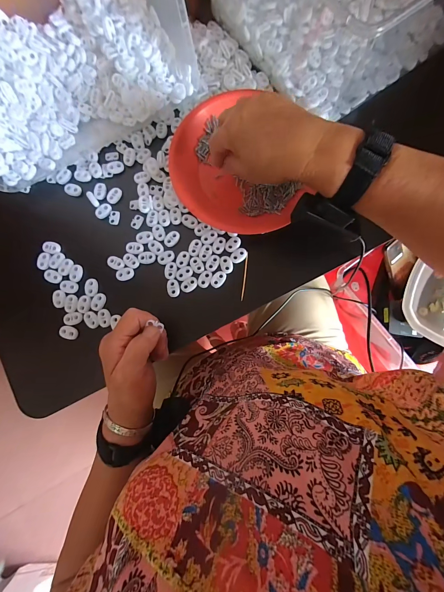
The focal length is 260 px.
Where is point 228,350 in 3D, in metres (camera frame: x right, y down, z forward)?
(0.010, 0.087, 0.416)

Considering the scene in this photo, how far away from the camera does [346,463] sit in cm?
17.3

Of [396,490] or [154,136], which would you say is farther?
[154,136]

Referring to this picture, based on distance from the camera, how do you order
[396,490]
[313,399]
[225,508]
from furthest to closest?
[313,399] → [225,508] → [396,490]

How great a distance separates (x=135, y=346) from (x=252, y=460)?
0.141 meters

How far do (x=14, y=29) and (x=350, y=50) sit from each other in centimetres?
42.6

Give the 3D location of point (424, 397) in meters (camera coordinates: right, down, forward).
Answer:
(0.170, 0.085, 0.218)

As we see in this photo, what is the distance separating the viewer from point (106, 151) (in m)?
0.362

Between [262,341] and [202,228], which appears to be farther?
[262,341]

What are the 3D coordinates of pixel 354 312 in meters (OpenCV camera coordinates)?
(0.312, 0.039, 0.612)

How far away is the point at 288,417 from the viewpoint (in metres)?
0.211

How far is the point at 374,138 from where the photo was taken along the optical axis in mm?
218

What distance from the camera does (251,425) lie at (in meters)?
0.221

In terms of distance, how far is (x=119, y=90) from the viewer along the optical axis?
0.336 metres

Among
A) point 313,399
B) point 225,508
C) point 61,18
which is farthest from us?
point 61,18

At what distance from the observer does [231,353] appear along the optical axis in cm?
39.9

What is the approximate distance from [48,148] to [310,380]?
16.53 inches

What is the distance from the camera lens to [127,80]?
0.334 metres

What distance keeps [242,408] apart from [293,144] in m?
0.244

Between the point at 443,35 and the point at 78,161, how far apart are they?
21.19 inches

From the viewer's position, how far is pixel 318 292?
498 mm

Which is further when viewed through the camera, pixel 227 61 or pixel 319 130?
pixel 227 61

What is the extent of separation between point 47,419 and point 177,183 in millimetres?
2104
